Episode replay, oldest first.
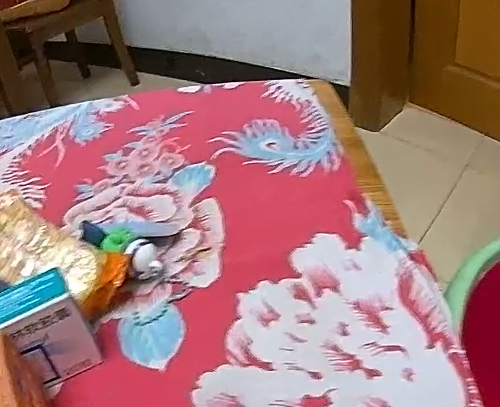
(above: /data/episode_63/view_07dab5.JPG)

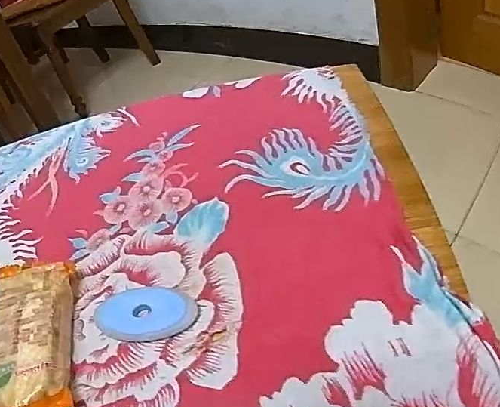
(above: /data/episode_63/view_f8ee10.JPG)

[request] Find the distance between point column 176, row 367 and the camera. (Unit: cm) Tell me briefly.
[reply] The depth is 18.8cm.
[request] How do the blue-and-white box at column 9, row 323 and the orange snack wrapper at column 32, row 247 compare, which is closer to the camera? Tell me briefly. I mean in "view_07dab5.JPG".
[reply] The blue-and-white box is the nearer one.
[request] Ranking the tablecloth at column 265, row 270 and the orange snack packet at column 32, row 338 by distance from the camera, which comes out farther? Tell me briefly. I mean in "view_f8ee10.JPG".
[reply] the tablecloth
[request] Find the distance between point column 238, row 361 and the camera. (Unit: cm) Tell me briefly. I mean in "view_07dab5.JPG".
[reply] Roughly 19.4cm.
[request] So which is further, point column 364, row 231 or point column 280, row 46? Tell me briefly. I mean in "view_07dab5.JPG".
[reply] It's point column 280, row 46.
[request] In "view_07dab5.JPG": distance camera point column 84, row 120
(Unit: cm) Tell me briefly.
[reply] Estimated at 40.2cm.
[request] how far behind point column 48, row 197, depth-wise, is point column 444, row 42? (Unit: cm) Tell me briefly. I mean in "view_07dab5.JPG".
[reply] 105.6cm behind.
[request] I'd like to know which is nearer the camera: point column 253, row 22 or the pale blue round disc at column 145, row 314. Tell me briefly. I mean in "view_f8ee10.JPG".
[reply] Should be the pale blue round disc at column 145, row 314.
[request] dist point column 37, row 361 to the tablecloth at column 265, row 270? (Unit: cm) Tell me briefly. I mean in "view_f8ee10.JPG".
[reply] It comes to 11.4cm.
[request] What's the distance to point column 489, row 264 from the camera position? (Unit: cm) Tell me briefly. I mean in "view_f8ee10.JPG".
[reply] 83.4cm from the camera.
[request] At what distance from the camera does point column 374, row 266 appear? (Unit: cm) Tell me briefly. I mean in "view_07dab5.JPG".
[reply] Around 23.5cm.
